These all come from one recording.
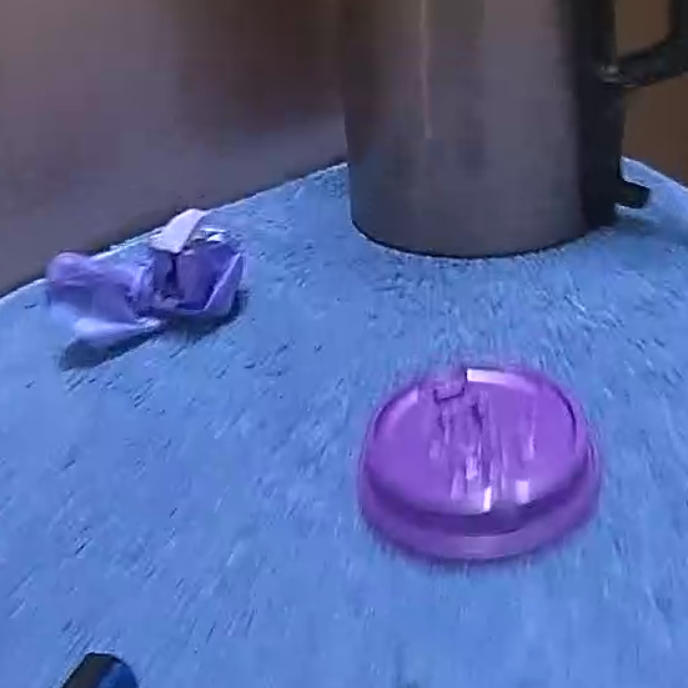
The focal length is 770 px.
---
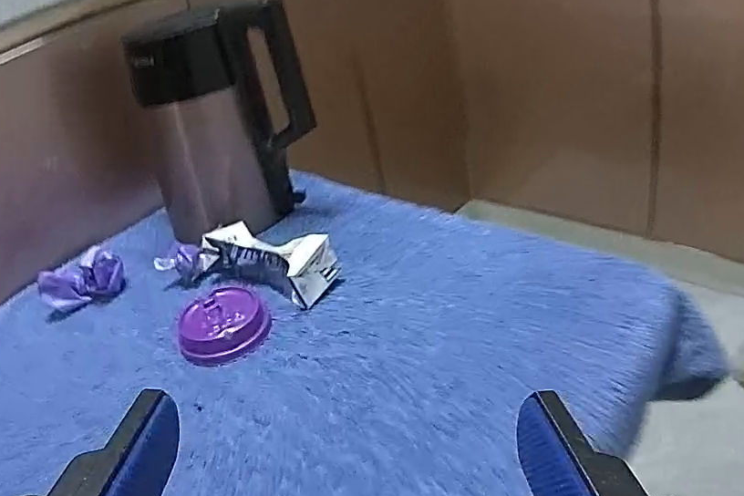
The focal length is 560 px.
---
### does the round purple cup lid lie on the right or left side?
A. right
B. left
B.

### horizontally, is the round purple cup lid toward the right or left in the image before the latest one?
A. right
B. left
A.

